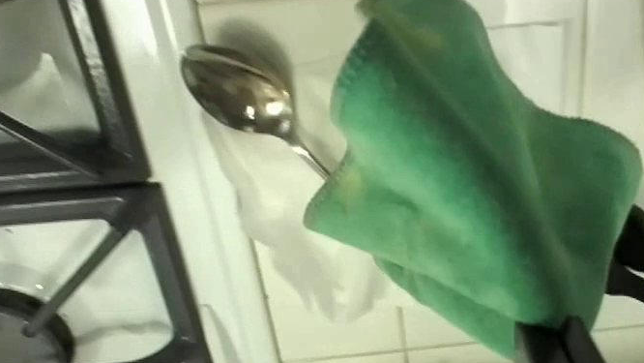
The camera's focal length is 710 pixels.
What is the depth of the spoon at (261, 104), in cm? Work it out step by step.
Real size ≈ 3.2 cm
Endpoints: (247, 131), (277, 77)
Apparent size = √((277 − 247)² + (131 − 77)²) = 62 px
Distance = focal length × real size ÷ apparent size = 710 × 3.2 ÷ 62 = 36.6 cm
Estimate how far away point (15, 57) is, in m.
0.363
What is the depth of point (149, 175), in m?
0.398
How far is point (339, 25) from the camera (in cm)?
35.9
